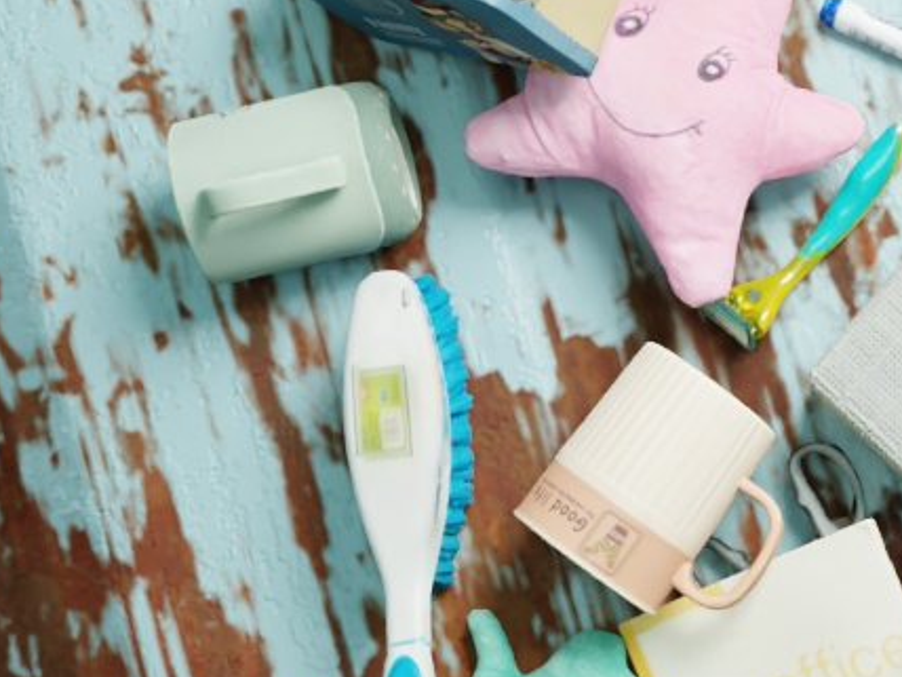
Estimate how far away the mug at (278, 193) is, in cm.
93.4
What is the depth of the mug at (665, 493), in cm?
92.5
